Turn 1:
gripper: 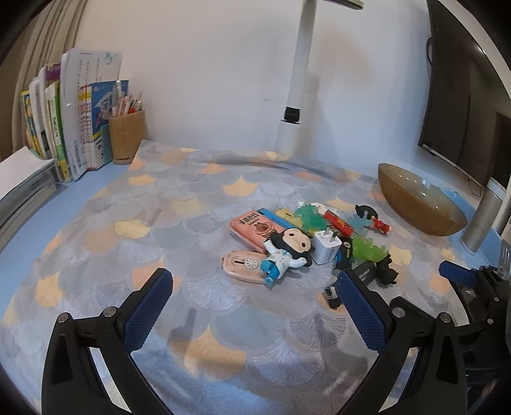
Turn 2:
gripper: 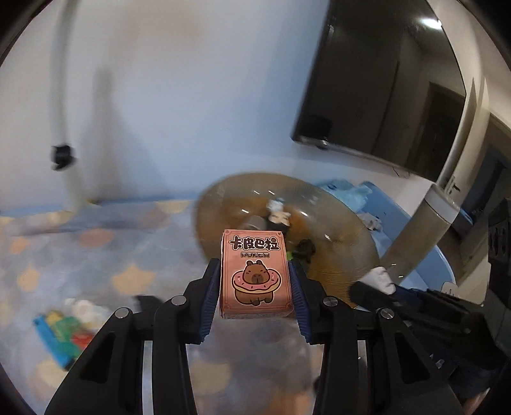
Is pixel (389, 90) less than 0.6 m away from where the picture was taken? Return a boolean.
true
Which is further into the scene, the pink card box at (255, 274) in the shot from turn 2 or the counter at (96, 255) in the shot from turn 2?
counter
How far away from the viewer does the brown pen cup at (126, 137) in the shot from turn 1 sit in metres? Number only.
0.356
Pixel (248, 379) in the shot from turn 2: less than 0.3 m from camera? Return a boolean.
true
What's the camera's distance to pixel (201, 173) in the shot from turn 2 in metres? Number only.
0.356
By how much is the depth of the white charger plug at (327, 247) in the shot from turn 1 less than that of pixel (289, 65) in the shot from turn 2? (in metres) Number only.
0.075
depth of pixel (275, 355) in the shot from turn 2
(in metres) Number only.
0.177
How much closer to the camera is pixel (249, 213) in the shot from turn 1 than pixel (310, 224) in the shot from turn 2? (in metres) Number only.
0.108
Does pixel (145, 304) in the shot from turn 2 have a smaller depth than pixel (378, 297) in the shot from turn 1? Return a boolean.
false
